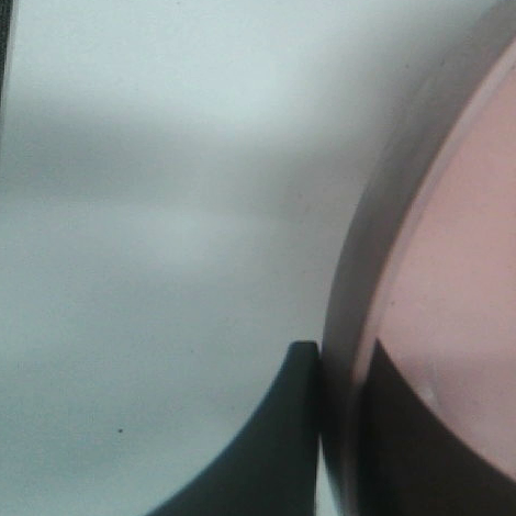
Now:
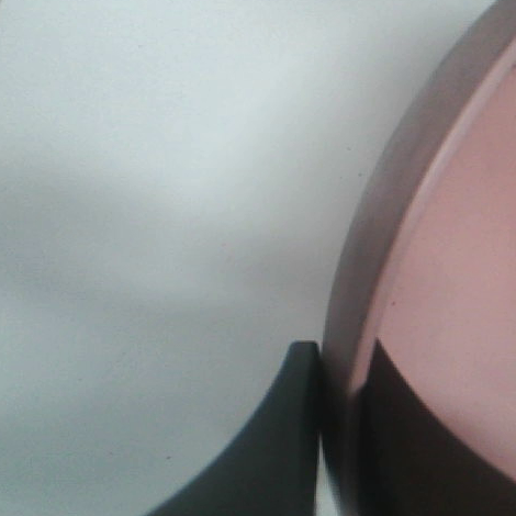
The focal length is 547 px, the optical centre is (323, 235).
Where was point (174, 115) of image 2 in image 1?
[241, 92]
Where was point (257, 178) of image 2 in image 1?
[332, 137]
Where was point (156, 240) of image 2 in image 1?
[247, 222]
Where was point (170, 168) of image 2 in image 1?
[247, 148]
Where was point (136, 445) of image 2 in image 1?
hidden
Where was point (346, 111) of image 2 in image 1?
[410, 43]
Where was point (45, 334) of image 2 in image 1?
[163, 331]
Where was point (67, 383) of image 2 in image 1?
[192, 370]
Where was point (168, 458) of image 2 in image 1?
hidden
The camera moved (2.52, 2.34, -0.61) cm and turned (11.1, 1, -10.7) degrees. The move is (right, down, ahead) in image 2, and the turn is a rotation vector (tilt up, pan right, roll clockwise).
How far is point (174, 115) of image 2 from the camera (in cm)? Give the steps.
Match in image 1: (241, 92)
Lens distortion: small
Corrected for the turn = (241, 92) rotated by (-11.1, -1, 10.7) degrees = (252, 187)
Shift in x = 252 - 174 = 78 px
Pixels from centre = 252 - 323 = -71 px
Depth = (focal length × move right - pixels from centre × move ahead) / shift = (547 × 2.52 - (-71) × (-0.61)) / 78 = (1378.44 - 43.31) / 78 = 1335.13 / 78 = 17.1 cm
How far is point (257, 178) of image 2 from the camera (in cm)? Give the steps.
Match in image 1: (332, 137)
Lens distortion: small
Corrected for the turn = (332, 137) rotated by (-11.1, -1, 10.7) degrees = (330, 246)
Shift in x = 330 - 257 = 73 px
Pixels from centre = 330 - 323 = 7 px
Depth = (focal length × move right - pixels from centre × move ahead) / shift = (547 × 2.52 - 7 × (-0.61)) / 73 = (1378.44 - (-4.27)) / 73 = 1382.71 / 73 = 18.9 cm
